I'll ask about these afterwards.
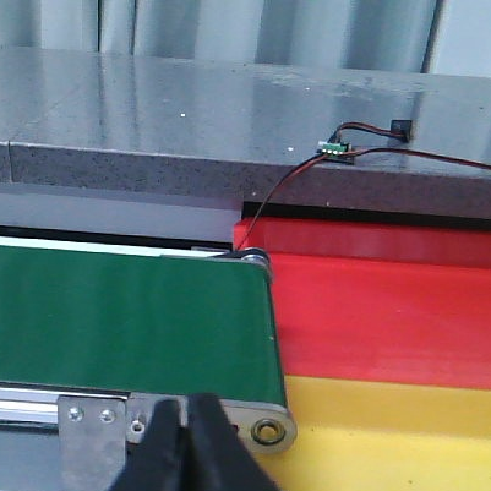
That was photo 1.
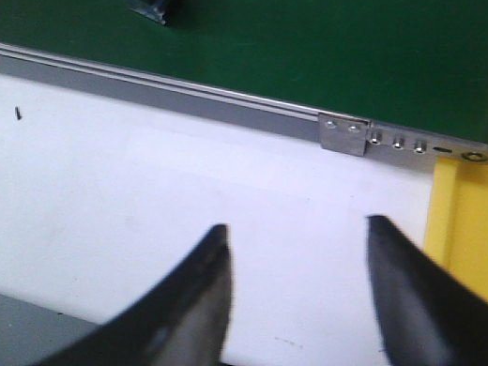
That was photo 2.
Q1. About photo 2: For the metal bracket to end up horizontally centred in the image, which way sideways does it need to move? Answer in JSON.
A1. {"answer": "left"}

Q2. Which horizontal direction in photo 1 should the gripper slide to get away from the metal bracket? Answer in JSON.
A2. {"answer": "right"}

